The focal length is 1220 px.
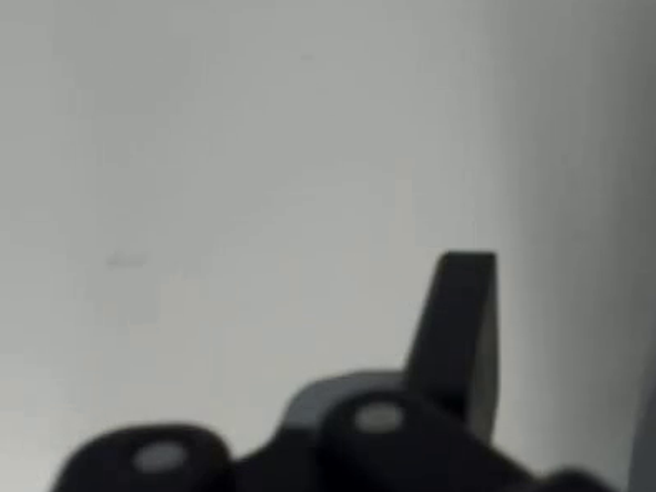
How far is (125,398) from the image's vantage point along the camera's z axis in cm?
28.8

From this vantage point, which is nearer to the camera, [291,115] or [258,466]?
[258,466]

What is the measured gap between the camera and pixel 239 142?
0.989 feet

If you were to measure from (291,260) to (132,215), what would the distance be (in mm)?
38

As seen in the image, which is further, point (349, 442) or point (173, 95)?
point (173, 95)

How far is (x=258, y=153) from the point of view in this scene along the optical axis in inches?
11.83

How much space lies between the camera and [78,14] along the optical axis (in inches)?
12.30

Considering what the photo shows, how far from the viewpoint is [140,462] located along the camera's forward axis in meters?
0.113

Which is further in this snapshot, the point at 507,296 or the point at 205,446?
the point at 507,296

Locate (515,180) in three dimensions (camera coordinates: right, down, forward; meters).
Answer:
(0.045, -0.016, 0.294)

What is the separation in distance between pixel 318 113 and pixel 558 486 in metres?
0.212

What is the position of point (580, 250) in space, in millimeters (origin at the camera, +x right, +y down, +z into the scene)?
(60, 1, 289)

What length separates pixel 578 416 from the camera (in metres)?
0.279

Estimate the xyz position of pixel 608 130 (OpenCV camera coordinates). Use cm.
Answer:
(6.9, -2.9, 29.6)

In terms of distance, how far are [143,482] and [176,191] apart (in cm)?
19.3

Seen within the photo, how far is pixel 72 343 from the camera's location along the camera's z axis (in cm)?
29.2

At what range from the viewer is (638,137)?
0.968 feet

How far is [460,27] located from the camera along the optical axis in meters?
0.305

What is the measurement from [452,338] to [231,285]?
0.535 ft

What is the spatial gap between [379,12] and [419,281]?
7.0 centimetres

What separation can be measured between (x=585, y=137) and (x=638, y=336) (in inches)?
2.03
